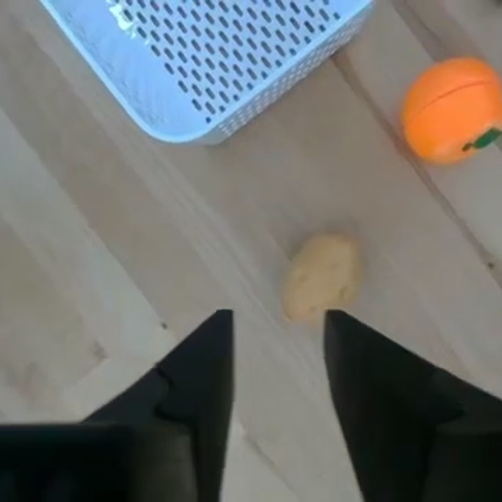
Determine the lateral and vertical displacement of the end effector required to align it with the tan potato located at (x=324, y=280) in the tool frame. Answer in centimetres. Right by 3.8cm, down by 4.9cm
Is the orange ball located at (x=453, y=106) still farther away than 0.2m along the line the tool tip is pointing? No
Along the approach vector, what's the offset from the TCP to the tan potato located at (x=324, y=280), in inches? About 5.8in
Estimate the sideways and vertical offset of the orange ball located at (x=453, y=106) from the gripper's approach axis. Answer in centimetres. Right by 9.8cm, up by 4.9cm
